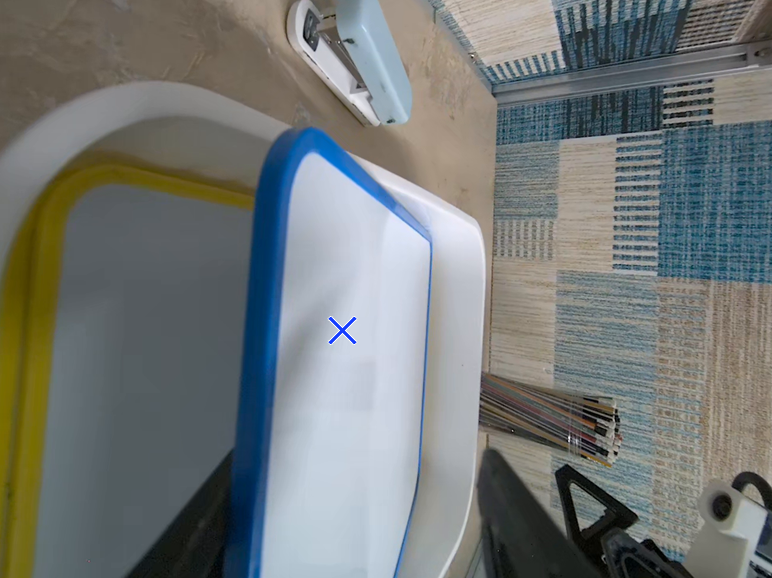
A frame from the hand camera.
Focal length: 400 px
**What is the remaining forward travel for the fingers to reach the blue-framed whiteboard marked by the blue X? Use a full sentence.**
The along-axis distance from the fingertips to the blue-framed whiteboard marked by the blue X works out to 0.035 metres.

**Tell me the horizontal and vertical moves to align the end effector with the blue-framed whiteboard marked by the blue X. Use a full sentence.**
Aiming the tool tip at the blue-framed whiteboard marked by the blue X without moving forward requires 0.009 metres to the left and 0.011 metres up.

